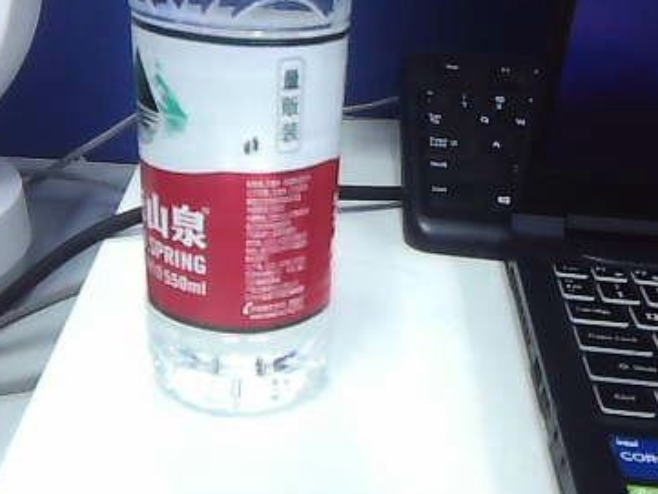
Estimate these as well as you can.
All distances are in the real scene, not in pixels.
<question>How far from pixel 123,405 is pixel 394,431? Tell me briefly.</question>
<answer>Around 4 in, point to point.</answer>
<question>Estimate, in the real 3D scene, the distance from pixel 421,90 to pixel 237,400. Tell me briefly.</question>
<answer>Looks like 10 in.</answer>
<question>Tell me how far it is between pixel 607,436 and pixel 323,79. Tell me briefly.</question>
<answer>Looks like 5 in.</answer>
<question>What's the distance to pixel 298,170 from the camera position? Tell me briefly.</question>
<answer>10 in from the camera.</answer>
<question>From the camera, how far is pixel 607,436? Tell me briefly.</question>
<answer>9 in or so.</answer>
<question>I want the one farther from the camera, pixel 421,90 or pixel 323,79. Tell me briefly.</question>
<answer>Pixel 421,90, I'd say.</answer>
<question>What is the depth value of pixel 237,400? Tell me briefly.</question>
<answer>Its depth is about 11 in.</answer>
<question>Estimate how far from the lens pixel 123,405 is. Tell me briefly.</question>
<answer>The depth is 11 in.</answer>
